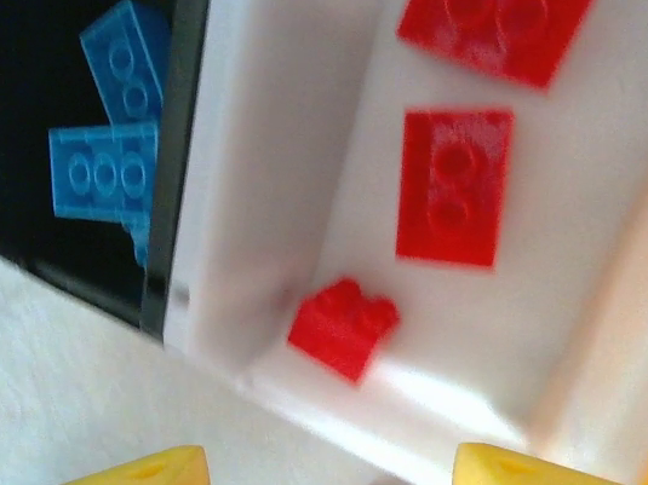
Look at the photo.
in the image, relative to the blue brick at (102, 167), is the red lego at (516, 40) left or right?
right
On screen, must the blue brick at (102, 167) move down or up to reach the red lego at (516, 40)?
up
